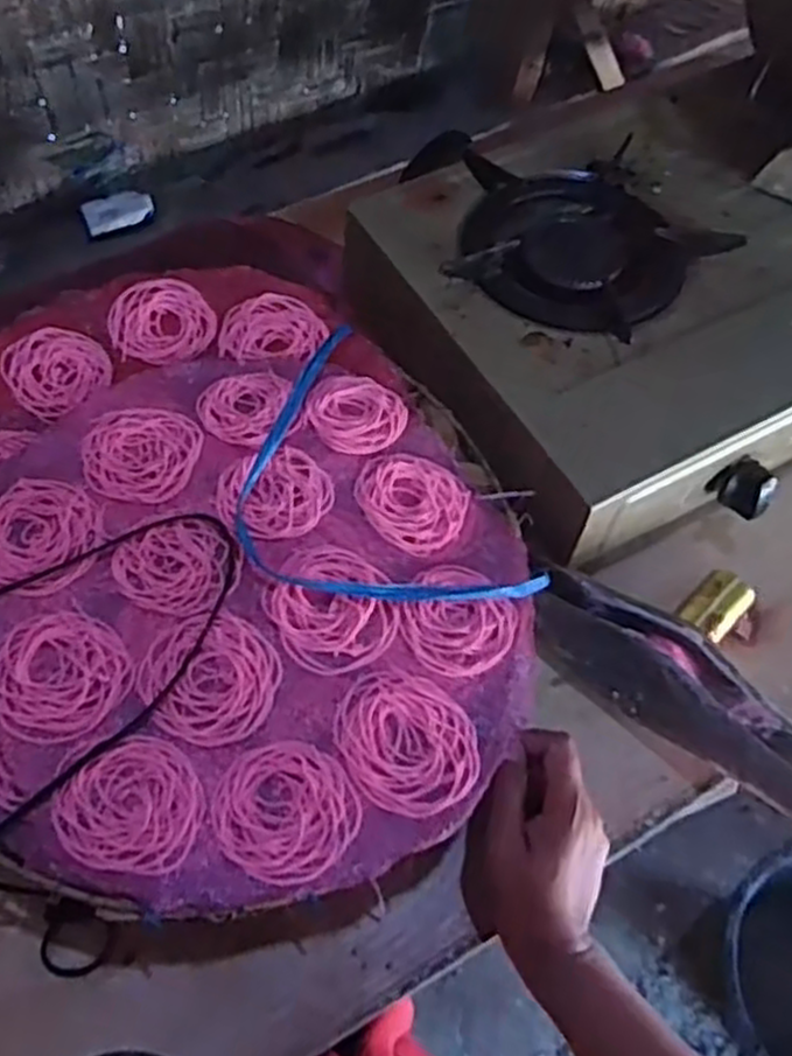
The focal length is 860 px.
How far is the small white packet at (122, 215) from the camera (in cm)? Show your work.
Edges: (83, 223), (154, 203)
True size: about 8.6 cm
Size in the image = sqrt((154 - 83)^2 + (223 - 203)^2) = 74 px
Distance = focal length * true size / size in the image = 860 * 8.6 / 74 = 99.9 cm
